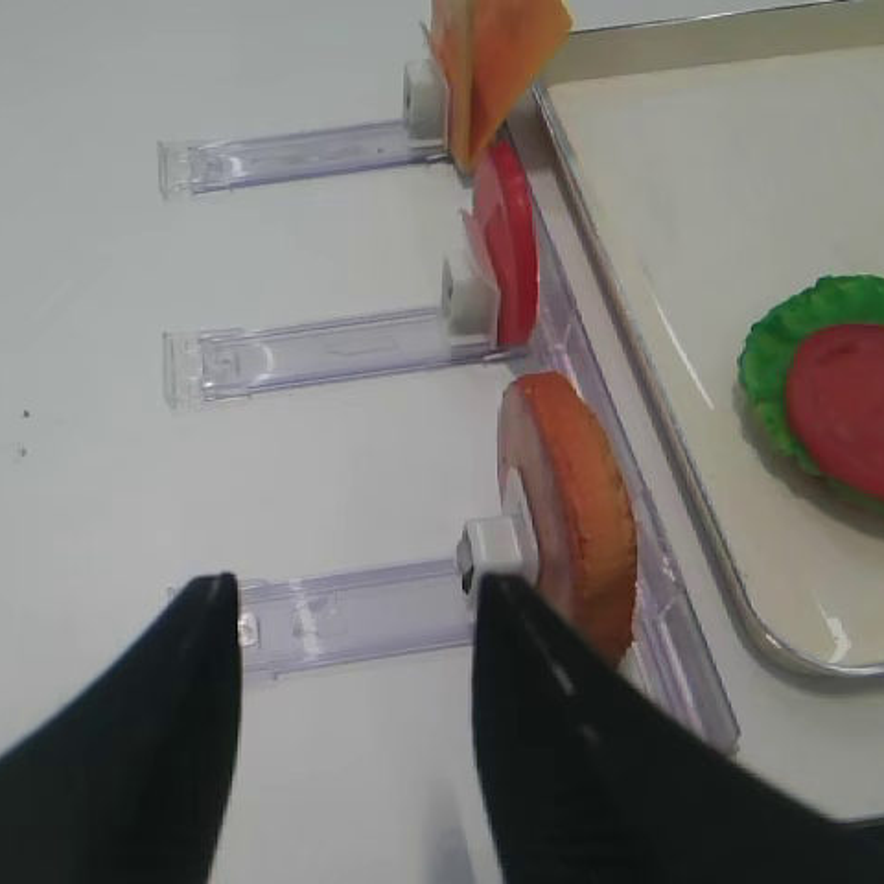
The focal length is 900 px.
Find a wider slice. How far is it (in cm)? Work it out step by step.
Location: (555, 441)
Edge pixels: (525, 376), (622, 656)
Size in pixels = √((622 - 525)² + (656 - 376)²) = 296 px
True size ≈ 8.7 cm
Depth = focal length × true size / size in pixels = 900 × 8.7 / 296 = 26.5 cm
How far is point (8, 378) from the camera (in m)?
0.404
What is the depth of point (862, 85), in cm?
48.1
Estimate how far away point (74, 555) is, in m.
0.350
